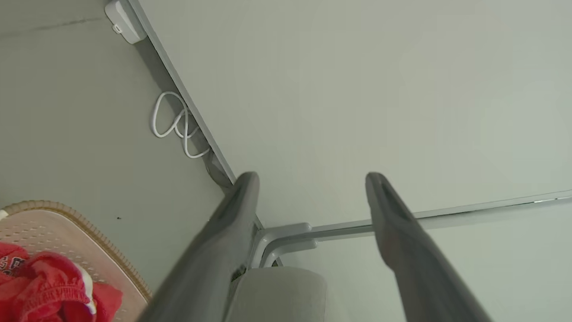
The surface at column 346, row 107 and the surface at column 344, row 33: which one is nearer to the camera?
surface at column 344, row 33

For this image, determine the depth of the surface at column 252, row 3. Answer in mm. Digits only.
609

Give the 3D distance separating the surface at column 252, row 3 and the surface at column 157, row 25. Answer in mm. Digits only.
229

Need depth of the surface at column 537, row 119 from the camera. Answer in mm. Digits only.
611

